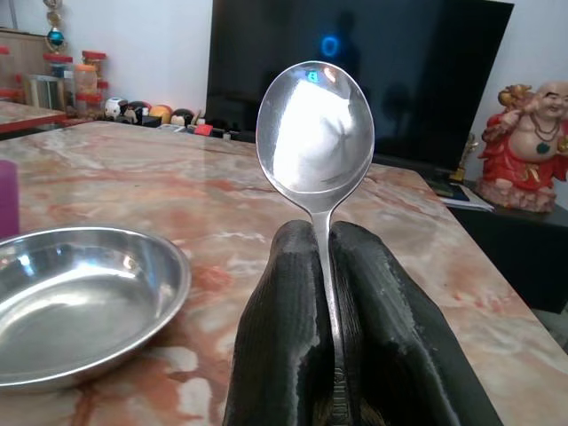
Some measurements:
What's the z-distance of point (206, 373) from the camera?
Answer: 9.9 inches
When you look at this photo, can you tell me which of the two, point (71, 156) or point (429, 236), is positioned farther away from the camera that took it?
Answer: point (71, 156)
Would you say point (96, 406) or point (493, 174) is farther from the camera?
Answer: point (493, 174)
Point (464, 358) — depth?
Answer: 2.4 inches
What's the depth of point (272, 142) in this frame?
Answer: 4.9 inches
